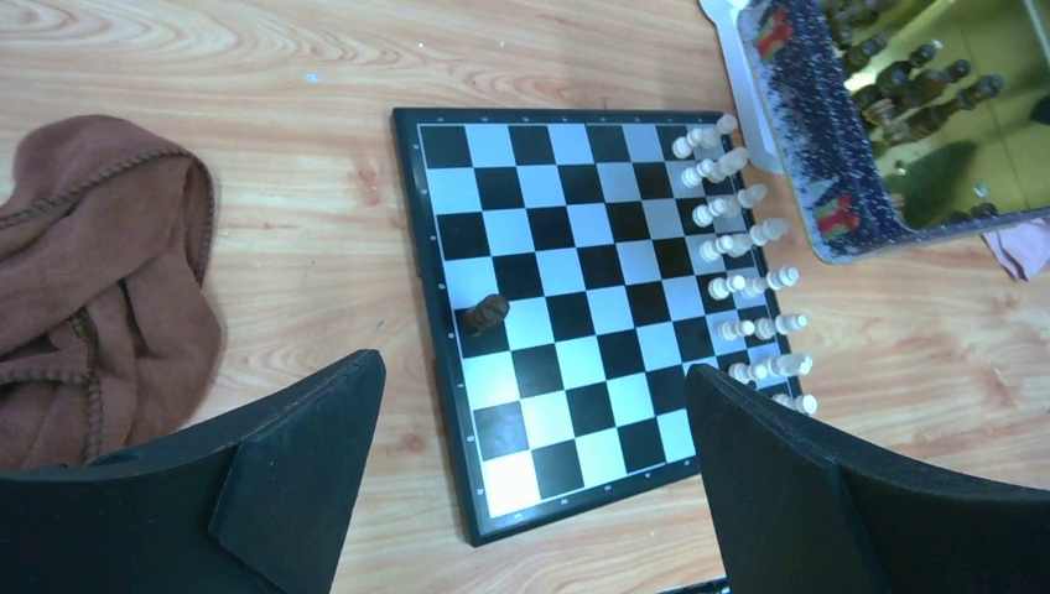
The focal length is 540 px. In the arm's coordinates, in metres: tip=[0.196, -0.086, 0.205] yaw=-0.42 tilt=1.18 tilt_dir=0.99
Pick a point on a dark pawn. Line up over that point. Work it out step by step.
Dark pawn: at (487, 314)
Spot straight below the gripper: (419, 412)
Gap right in the image ≈ 0.024 m
Gap up in the image ≈ 0.050 m
Image right, in the arm's axes = (cos(yaw), sin(yaw)) = (cos(-0.42), sin(-0.42)) = (0.913, -0.408)
Image up, in the arm's axes = (-sin(yaw), cos(yaw)) = (0.408, 0.913)
Move = gap right × image right + gap up × image up = 0.024 × (0.913, -0.408) + 0.050 × (0.408, 0.913) = (0.042, 0.036) m
New position = tip + move = (0.196, -0.086) + (0.042, 0.036) = (0.238, -0.050) m
Length of the move = √(0.042² + 0.036²) = 0.055 m
Lined up to begin with (within 0.02 m)? 0.055 ≥ 0.02, so no
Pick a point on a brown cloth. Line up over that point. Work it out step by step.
Brown cloth: at (110, 333)
Spot straight below the gripper: (419, 412)
Gap right in the image ≈ -0.157 m
Gap up in the image ≈ 0.028 m
Image right, in the arm's axes = (cos(yaw), sin(yaw)) = (cos(-0.42), sin(-0.42)) = (0.913, -0.408)
Image up, in the arm's axes = (-sin(yaw), cos(yaw)) = (0.408, 0.913)
Move = gap right × image right + gap up × image up = -0.157 × (0.913, -0.408) + 0.028 × (0.408, 0.913) = (-0.132, 0.090) m
New position = tip + move = (0.196, -0.086) + (-0.132, 0.090) = (0.064, 0.004) m
Length of the move = √((-0.132)² + 0.090²) = 0.160 m
Lined up to begin with (within 0.02 m)? 0.160 ≥ 0.02, so no
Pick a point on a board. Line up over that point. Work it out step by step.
Board: at (552, 203)
Spot straight below the gripper: (419, 412)
Gap right in the image ≈ 0.079 m
Gap up in the image ≈ 0.147 m
Image right, in the arm's axes = (cos(yaw), sin(yaw)) = (cos(-0.42), sin(-0.42)) = (0.913, -0.408)
Image up, in the arm's axes = (-sin(yaw), cos(yaw)) = (0.408, 0.913)
Move = gap right × image right + gap up × image up = 0.079 × (0.913, -0.408) + 0.147 × (0.408, 0.913) = (0.132, 0.102) m
New position = tip + move = (0.196, -0.086) + (0.132, 0.102) = (0.328, 0.016) m
Length of the move = √(0.132² + 0.102²) = 0.167 m
Lined up to begin with (within 0.02 m)? 0.167 ≥ 0.02, so no
